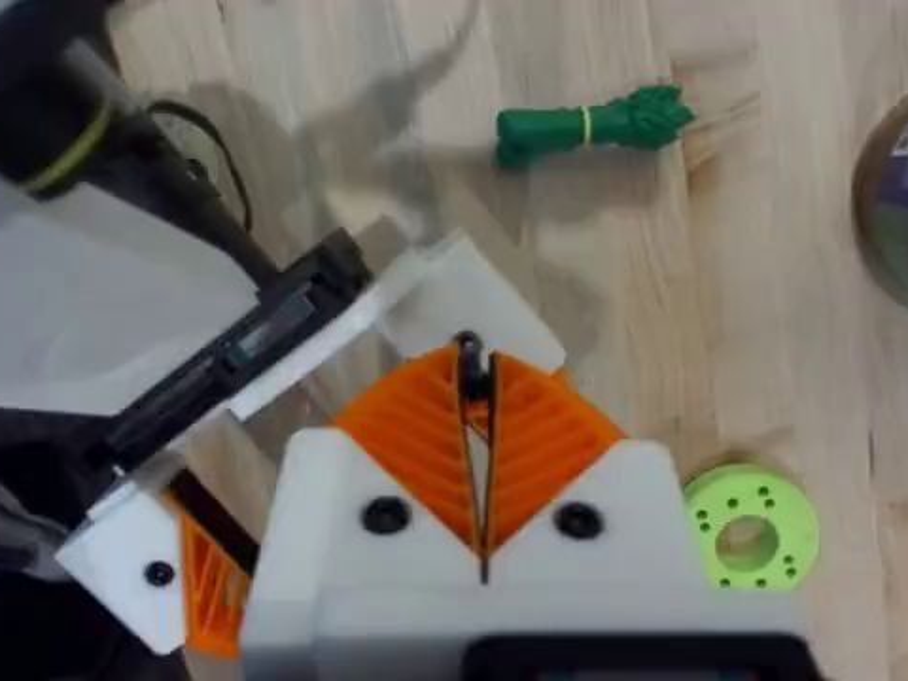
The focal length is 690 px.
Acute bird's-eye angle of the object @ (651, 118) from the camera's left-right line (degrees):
10 degrees
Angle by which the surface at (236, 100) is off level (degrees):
0 degrees
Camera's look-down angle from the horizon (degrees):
76 degrees
